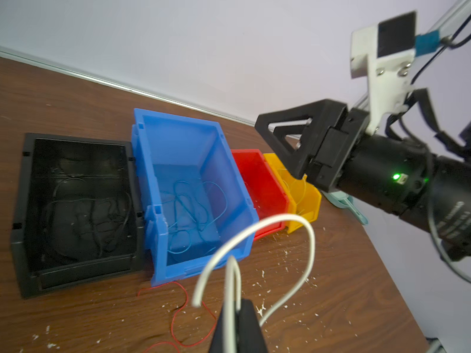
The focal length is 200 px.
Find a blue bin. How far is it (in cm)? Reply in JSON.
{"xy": [186, 166], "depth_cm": 44.4}
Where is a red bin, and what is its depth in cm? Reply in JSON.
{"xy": [269, 198], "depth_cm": 46.8}
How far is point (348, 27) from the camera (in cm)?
54.0
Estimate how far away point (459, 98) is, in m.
0.537
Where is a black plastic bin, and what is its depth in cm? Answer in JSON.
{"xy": [78, 231], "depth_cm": 28.6}
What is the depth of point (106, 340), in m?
0.245
